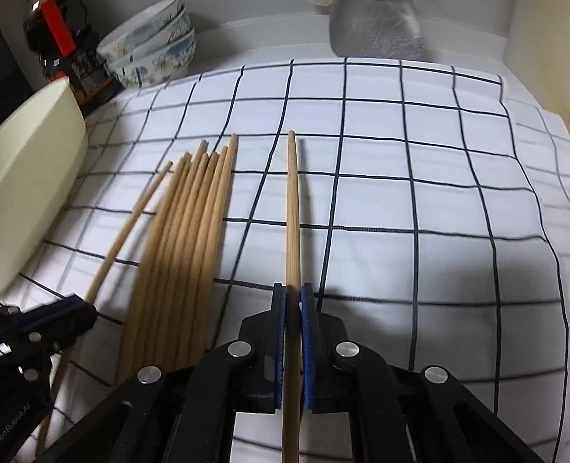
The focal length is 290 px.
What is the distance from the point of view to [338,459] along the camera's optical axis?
0.305 ft

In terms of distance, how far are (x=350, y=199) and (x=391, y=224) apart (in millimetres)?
29

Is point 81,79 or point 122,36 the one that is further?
point 81,79

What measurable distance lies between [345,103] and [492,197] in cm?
12.9

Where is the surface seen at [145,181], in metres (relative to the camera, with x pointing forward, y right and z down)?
(0.205, -0.111, -0.040)

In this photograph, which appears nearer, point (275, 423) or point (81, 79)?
point (275, 423)

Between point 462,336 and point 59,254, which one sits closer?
point 462,336

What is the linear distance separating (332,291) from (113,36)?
0.38 meters

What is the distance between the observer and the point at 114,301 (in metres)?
0.15

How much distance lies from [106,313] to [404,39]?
0.33m

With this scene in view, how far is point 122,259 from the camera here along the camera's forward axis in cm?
16.8

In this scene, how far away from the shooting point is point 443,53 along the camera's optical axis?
267 mm

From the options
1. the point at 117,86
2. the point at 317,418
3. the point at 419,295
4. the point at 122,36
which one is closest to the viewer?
the point at 317,418

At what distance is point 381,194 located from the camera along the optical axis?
0.16 metres

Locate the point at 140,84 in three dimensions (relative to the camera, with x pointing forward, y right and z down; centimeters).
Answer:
(26.8, -16.9, -17.0)

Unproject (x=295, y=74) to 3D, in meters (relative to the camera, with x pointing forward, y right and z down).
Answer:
(0.219, 0.008, -0.135)

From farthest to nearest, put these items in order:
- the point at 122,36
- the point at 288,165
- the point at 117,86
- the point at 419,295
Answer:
the point at 117,86
the point at 122,36
the point at 288,165
the point at 419,295

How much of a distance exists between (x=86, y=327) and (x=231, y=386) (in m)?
0.12

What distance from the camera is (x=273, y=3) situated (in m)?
0.27

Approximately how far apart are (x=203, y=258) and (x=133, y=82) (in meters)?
0.25

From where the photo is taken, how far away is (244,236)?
162 mm

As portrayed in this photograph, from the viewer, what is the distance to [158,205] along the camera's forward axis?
0.19m

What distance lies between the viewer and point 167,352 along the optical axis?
0.414 ft
